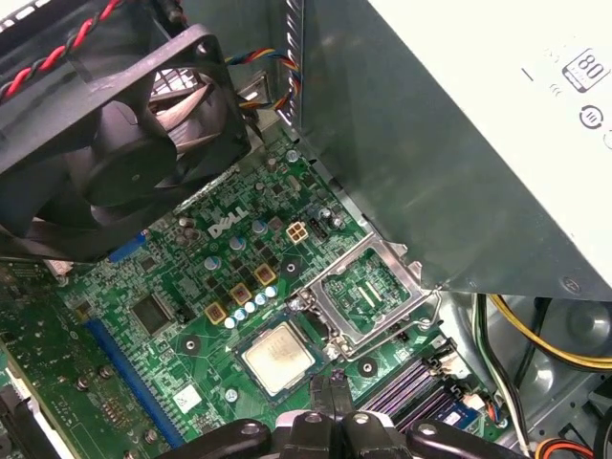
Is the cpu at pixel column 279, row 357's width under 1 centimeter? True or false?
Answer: false
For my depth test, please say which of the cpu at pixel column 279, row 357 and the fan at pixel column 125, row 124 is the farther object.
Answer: the cpu
